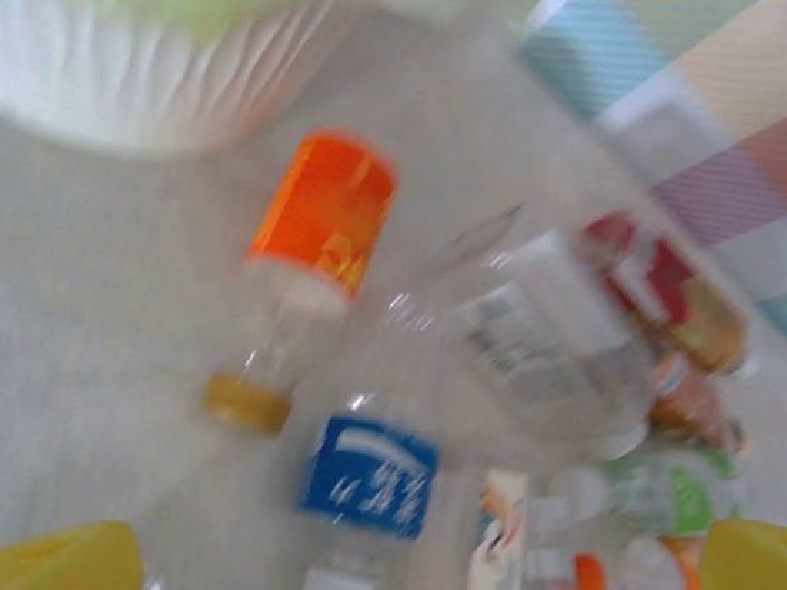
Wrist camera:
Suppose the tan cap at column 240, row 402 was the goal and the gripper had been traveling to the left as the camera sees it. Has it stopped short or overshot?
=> stopped short
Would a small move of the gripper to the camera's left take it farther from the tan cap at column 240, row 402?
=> no
